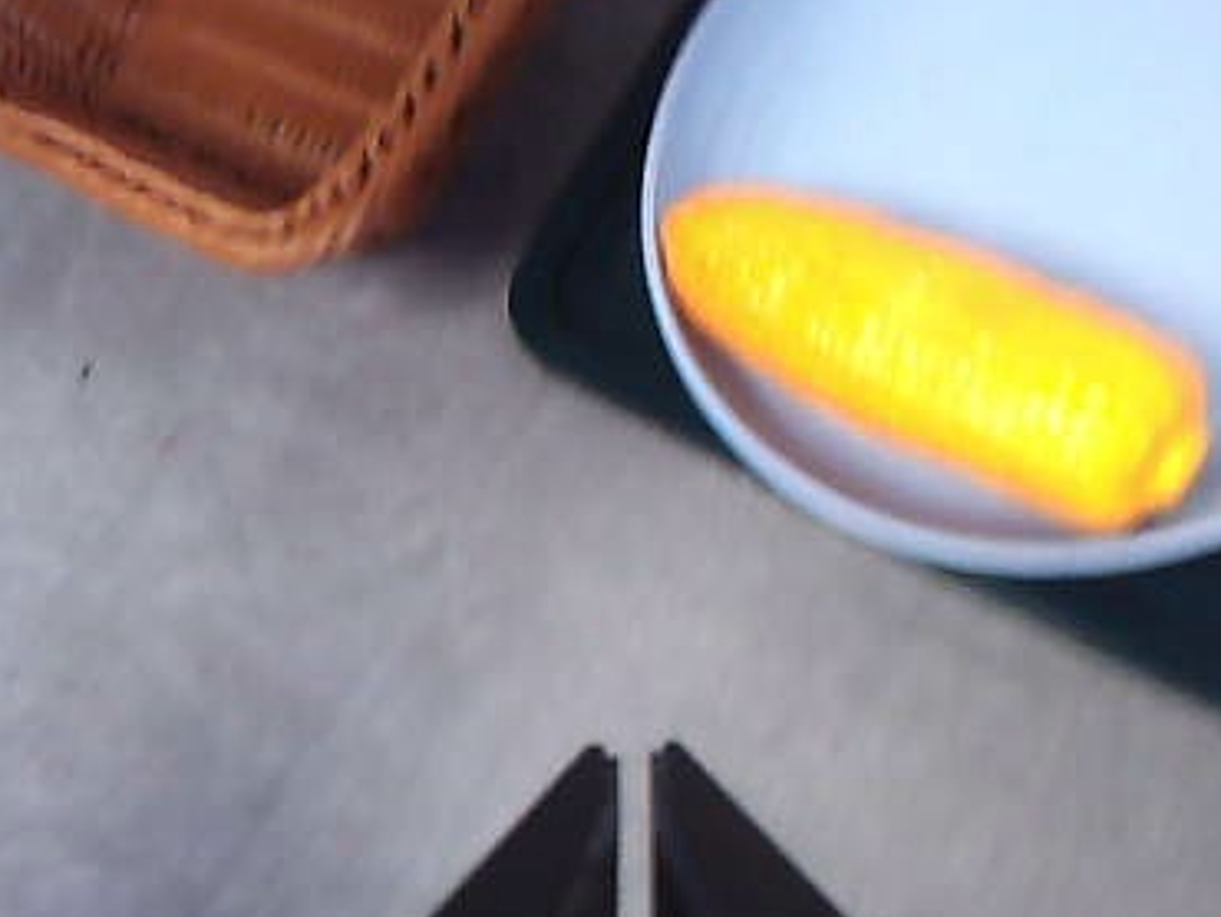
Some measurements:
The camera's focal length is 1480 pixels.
If the right half of the photo were blacked out, could you still see the corn?

no

If the goal is to get the corn nearer the photo's vertical midline, should I tap its left or right side?

right

